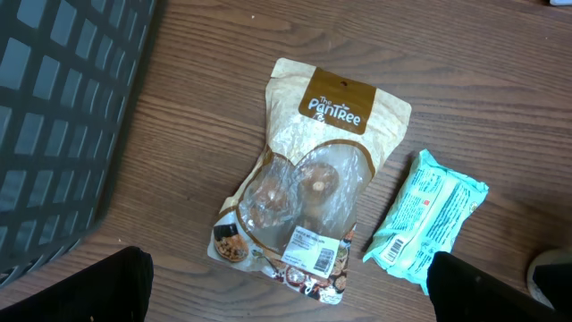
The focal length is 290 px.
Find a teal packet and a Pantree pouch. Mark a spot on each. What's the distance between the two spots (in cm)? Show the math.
Teal packet: pixel (441, 195), depth ≈ 28.3 cm
Pantree pouch: pixel (336, 121), depth ≈ 28.4 cm
Offset across the image ≈ 12.6 cm
Depth offset = 28.4 - 28.3 = 0.1 cm
Distance = sqrt(offset across the image^2 + depth offset^2) = sqrt(12.6^2 + 0.1^2) = 12.6 cm
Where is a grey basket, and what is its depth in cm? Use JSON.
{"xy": [74, 47], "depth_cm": 19.1}
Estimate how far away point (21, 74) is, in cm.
15.8
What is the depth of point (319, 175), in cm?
28.2
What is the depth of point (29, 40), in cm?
15.7
